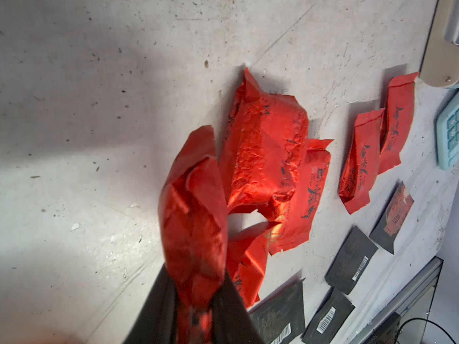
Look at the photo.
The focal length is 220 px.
Nudging the red tea bag at (359, 174) so it sits further from the image's vertical centre line means moving it which way, left or right?
Answer: right
Suppose you trimmed away the right half of the picture. Would most of the creased red sachet at (401, 96) remain?
Answer: no
Laying a cloth over one half of the frame, left or right, which half leaves the creased red sachet at (401, 96) uncovered?
Answer: left
